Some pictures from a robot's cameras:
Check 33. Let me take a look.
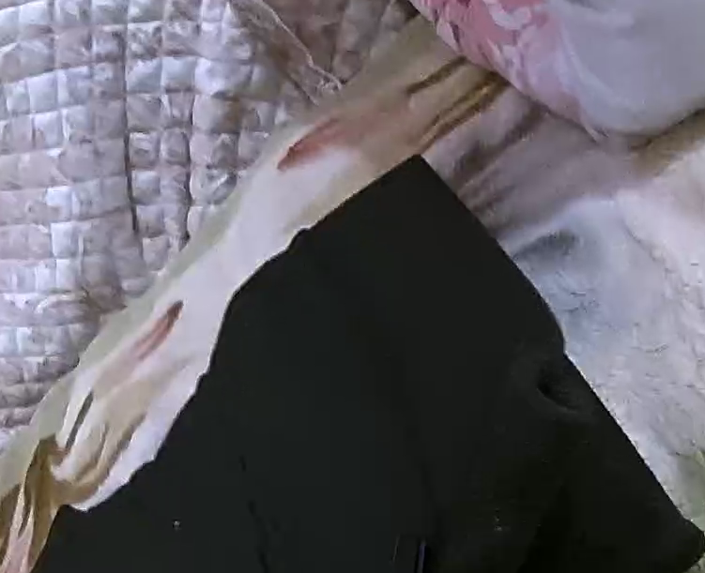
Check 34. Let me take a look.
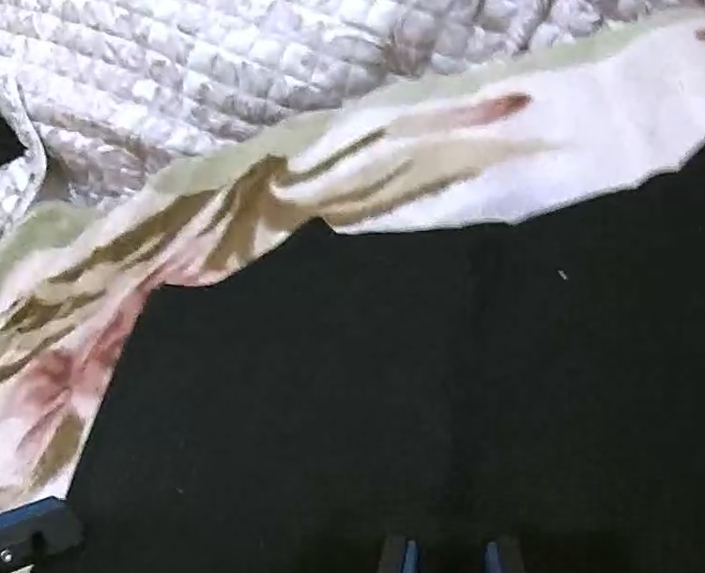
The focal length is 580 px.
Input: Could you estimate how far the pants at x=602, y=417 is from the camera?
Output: 0.138 m
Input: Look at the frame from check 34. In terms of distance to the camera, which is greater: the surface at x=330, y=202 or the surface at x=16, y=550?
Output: The surface at x=330, y=202
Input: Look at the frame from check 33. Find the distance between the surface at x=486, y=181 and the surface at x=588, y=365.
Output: 0.115 m
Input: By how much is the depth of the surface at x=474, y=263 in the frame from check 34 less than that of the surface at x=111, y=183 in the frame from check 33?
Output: 0.267 m
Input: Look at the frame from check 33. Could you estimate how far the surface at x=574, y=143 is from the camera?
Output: 0.218 m
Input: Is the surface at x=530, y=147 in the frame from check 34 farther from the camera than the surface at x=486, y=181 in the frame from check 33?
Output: Yes
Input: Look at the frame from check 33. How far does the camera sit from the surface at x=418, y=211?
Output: 0.199 m
